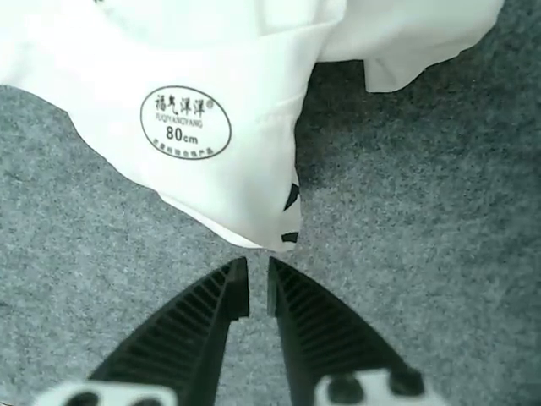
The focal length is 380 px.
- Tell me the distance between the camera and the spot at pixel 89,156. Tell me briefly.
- Approximately 19.3 centimeters.
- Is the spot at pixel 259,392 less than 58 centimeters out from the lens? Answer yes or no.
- yes
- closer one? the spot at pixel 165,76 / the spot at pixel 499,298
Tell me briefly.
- Pretty sure it's the spot at pixel 165,76.
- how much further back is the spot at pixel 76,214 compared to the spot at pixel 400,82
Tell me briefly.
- Around 3.8 centimeters, I think.
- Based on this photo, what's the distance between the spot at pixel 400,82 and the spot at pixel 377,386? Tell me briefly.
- approx 13.2 centimeters
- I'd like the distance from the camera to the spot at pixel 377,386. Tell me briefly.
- It's about 7.5 centimeters away.
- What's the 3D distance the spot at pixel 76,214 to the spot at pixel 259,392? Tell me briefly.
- About 15.1 centimeters.
